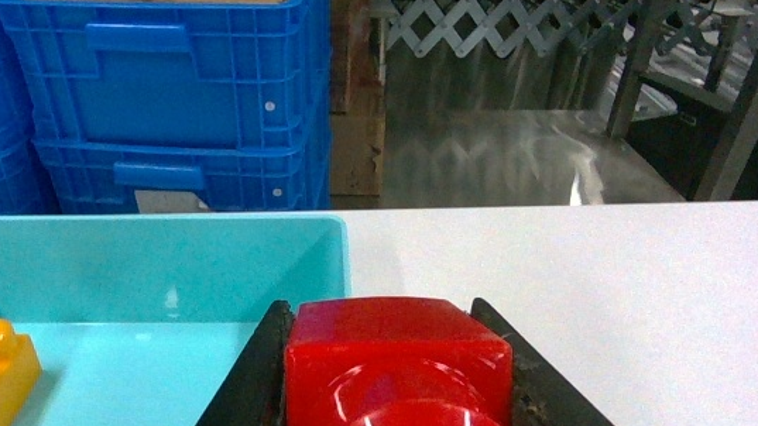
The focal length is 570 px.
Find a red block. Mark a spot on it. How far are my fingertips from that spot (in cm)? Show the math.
Where the fingertips would meet: pixel (374, 336), depth: about 10.1 cm
Red block: pixel (398, 381), depth: about 7.5 cm
Ahead = object depth - fingertip depth = 7.5 - 10.1 = -2.6 cm
Right of the fingertips: about 0.1 cm
Down from the fingertips: about 0.0 cm
Total distance = sqrt(ahead^2 + right^2 + down^2) = sqrt((-2.6)^2 + 0.1^2 + 0.0^2) = 2.6 cm
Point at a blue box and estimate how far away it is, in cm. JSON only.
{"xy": [123, 74], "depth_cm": 60.0}
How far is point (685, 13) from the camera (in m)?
1.477
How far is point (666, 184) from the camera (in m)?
1.205
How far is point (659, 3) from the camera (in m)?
1.197
